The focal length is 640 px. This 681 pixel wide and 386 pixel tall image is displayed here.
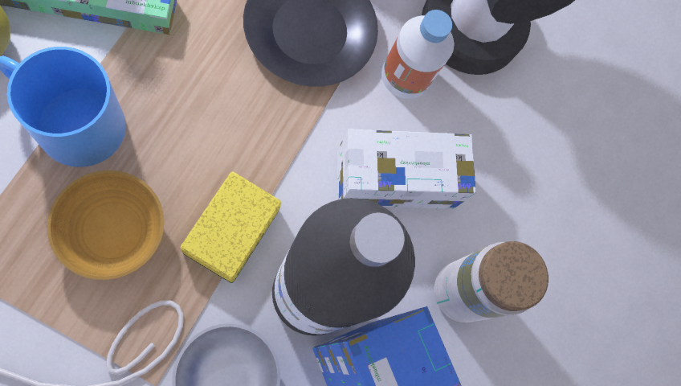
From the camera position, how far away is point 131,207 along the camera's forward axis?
65.9 cm

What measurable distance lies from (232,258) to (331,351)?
149mm

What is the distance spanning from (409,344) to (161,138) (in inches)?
14.37

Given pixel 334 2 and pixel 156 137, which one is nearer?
pixel 156 137

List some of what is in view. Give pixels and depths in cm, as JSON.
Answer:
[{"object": "jar", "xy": [492, 282], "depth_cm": 56.0}, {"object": "sponge", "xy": [231, 227], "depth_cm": 64.2}, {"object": "mug", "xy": [66, 104], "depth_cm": 67.5}, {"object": "plate", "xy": [311, 38], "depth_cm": 74.2}]

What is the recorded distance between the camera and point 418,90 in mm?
729

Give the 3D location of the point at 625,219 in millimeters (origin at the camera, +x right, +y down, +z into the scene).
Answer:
(337, 31, 757)

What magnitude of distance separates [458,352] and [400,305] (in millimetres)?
80

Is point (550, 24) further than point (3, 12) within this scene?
Yes

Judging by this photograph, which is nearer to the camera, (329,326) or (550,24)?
(329,326)

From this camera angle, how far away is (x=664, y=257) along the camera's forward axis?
2.469 feet

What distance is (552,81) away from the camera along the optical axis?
78.8cm

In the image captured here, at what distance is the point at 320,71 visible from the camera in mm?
726

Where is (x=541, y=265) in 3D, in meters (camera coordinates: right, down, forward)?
(0.180, 0.065, 0.572)

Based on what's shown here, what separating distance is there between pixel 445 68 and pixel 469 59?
0.122ft

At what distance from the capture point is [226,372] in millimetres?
636

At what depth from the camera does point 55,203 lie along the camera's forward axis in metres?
0.616

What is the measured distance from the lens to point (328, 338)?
2.182 feet
